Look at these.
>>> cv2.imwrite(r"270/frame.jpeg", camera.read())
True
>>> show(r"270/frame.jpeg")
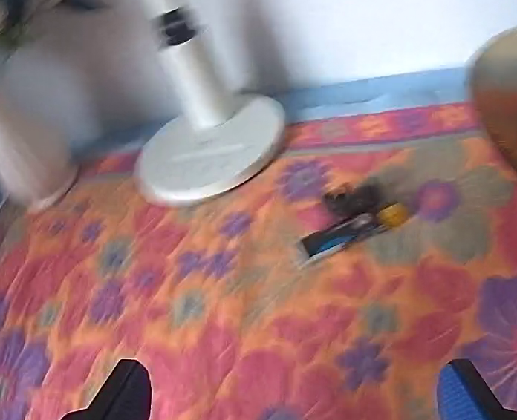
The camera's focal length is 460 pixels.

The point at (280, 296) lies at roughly 31.2 centimeters from the camera.
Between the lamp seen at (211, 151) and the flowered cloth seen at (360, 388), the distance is 27.7 centimeters.
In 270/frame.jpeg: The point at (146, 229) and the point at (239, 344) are 16.6 centimeters apart.
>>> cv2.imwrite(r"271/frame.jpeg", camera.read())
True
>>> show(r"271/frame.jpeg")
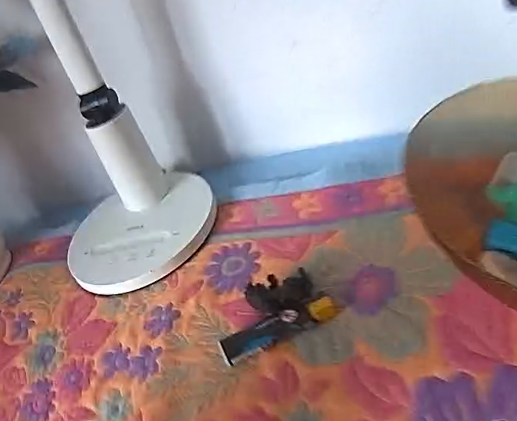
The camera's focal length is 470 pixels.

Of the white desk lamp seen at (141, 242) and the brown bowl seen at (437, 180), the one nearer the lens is the brown bowl.
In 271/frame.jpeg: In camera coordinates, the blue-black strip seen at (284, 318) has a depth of 31.1 centimeters.
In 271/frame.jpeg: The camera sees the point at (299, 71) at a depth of 46.2 centimeters.
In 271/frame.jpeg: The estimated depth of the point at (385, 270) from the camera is 33.2 centimeters.
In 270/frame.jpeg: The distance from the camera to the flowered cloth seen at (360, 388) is 24.5 centimeters.
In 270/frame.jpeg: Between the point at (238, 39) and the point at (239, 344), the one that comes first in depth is the point at (239, 344).
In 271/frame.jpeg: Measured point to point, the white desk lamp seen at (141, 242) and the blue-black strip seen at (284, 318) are 17.6 centimeters apart.
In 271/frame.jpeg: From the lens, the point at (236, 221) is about 42.8 centimeters away.
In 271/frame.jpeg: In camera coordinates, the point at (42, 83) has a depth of 47.9 centimeters.
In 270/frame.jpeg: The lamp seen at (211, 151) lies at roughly 44.6 centimeters from the camera.
